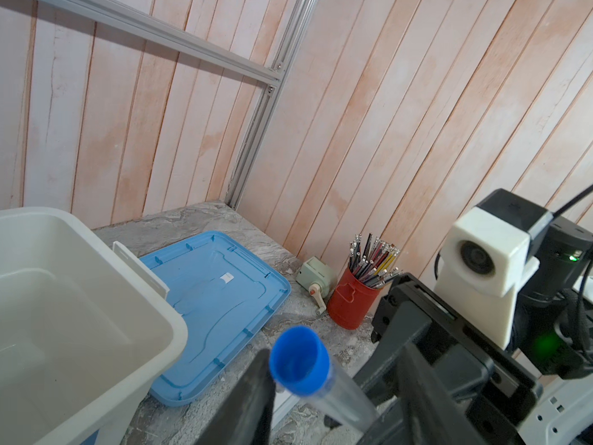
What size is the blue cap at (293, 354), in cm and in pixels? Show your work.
True span ≈ 1.8 cm
Edge pixels: (276, 341), (326, 380)
Apparent span = sqrt((326 - 276)^2 + (380 - 341)^2) = 63 px
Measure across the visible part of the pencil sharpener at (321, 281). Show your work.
True span ≈ 7.5 cm
Edge pixels: (308, 291), (334, 273)
Apparent span = sqrt((334 - 308)^2 + (291 - 273)^2) = 32 px
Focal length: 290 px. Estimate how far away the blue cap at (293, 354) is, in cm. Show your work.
Depth = focal length * true span / apparent span = 290 * 1.8 / 63 = 8.3 cm
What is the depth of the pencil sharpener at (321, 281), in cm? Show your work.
Depth = focal length * true span / apparent span = 290 * 7.5 / 32 = 68.0 cm
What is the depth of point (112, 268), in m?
0.299
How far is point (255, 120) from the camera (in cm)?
82.1
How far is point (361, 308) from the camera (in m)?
0.639
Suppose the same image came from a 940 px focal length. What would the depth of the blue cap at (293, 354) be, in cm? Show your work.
Depth = focal length * true span / apparent span = 940 * 1.8 / 63 = 26.9 cm
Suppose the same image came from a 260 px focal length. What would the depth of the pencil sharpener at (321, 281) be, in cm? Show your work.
Depth = focal length * true span / apparent span = 260 * 7.5 / 32 = 60.9 cm
